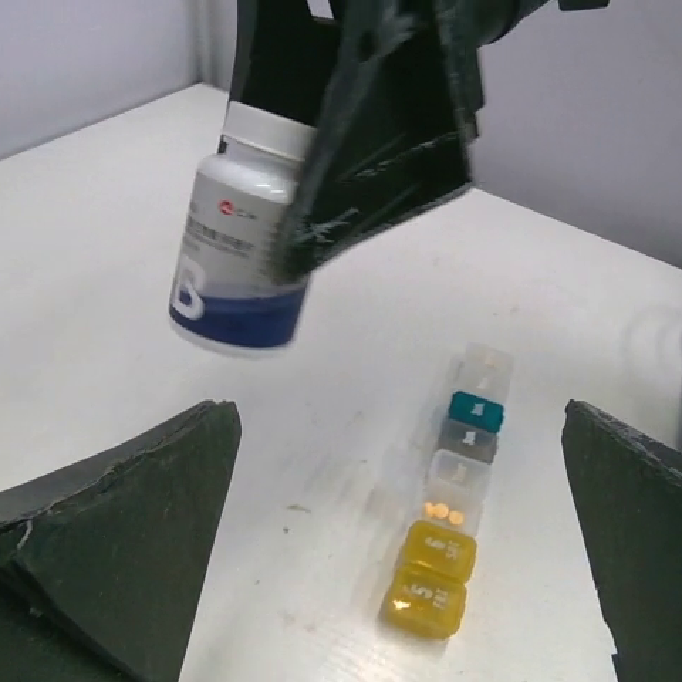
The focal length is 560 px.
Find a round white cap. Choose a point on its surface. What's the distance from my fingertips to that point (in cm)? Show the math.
Where the fingertips would meet: at (397, 414), depth: about 14.9 cm
Round white cap: at (259, 128), depth: about 18.9 cm
Ahead = object depth - fingertip depth = 18.9 - 14.9 = 4.0 cm
Right of the fingertips: about -4.7 cm
Down from the fingertips: about -9.2 cm
Straight-line distance = sqrt(ahead^2 + right^2 + down^2) = sqrt(4.0^2 + (-4.7)^2 + (-9.2)^2) = 11.1 cm
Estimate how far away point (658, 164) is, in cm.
64.0
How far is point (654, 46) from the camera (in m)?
0.576
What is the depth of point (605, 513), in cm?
11.6
